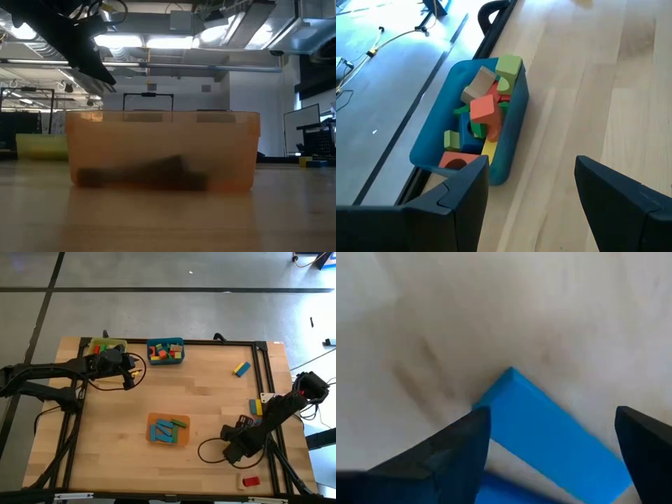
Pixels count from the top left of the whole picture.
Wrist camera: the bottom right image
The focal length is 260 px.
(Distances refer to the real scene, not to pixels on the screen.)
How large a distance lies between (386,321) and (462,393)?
4.4 centimetres

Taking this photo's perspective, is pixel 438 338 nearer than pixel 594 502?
Yes

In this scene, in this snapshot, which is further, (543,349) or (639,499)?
(639,499)

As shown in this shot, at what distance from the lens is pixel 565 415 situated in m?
0.12

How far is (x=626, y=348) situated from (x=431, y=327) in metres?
0.09

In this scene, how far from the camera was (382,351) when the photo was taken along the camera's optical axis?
11.4 cm

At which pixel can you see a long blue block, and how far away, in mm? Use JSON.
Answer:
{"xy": [552, 441], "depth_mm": 124}

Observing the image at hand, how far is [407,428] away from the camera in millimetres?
127

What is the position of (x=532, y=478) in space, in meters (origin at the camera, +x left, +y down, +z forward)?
(-0.016, 0.054, 0.140)

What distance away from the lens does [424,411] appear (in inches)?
4.91

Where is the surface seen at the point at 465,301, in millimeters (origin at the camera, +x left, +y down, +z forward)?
(16, -32, 110)

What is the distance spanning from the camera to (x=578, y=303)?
115 millimetres

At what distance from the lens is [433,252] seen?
0.10 meters

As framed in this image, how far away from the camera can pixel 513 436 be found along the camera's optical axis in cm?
12.0

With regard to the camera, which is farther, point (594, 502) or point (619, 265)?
point (594, 502)

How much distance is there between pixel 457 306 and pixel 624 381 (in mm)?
91

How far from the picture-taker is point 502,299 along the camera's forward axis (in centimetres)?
11.1

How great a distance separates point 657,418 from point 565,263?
10.0 centimetres
